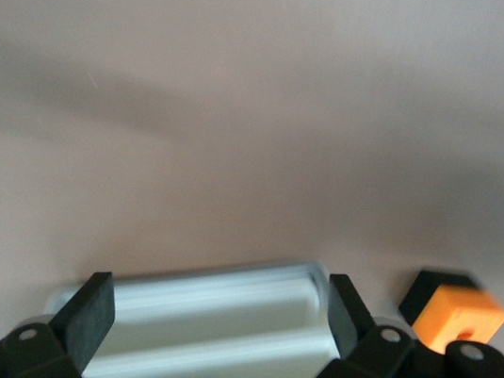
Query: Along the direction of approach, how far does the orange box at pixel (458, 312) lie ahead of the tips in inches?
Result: 8.5 in
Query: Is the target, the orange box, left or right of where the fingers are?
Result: right
